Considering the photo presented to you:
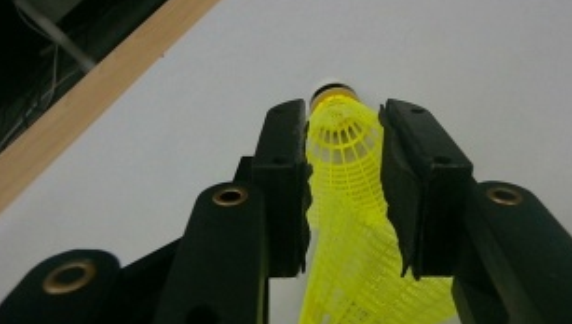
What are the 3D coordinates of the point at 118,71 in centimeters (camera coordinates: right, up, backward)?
(-15.0, 8.2, -37.5)

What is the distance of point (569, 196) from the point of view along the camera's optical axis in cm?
16.2

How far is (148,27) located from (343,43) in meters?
0.23

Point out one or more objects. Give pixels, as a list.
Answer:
- yellow shuttlecock (347, 207)

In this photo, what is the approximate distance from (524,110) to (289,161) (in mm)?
160

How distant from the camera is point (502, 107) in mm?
196

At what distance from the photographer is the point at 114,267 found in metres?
0.07

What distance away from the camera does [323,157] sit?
0.624 feet

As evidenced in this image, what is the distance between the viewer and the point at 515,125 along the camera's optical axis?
0.19 m

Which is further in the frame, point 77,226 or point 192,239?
point 77,226

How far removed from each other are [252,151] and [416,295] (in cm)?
13.0

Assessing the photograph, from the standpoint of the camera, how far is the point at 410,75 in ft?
0.74

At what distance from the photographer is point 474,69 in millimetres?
213

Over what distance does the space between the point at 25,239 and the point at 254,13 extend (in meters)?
0.22

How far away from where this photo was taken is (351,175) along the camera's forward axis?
0.604 feet

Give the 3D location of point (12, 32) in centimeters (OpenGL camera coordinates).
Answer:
(-88.3, 42.1, -136.6)

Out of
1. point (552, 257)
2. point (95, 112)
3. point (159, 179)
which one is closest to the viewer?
point (552, 257)

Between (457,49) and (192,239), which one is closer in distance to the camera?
(192,239)
